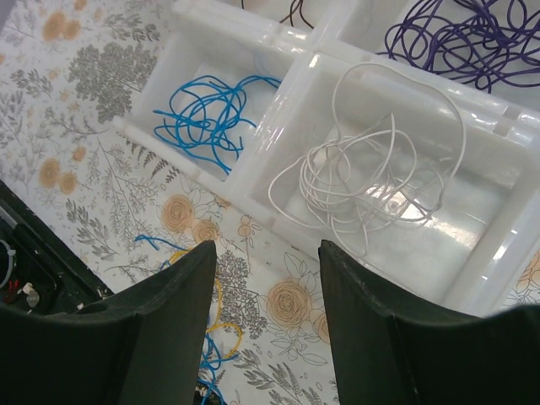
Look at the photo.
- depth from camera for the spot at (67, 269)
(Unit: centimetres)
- 40 cm
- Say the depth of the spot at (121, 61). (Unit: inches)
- 16 in
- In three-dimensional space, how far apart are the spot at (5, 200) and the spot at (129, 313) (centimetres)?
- 52 cm
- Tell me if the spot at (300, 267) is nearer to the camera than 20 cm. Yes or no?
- No
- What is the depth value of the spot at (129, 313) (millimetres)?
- 69 mm
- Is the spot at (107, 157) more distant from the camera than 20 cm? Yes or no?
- Yes
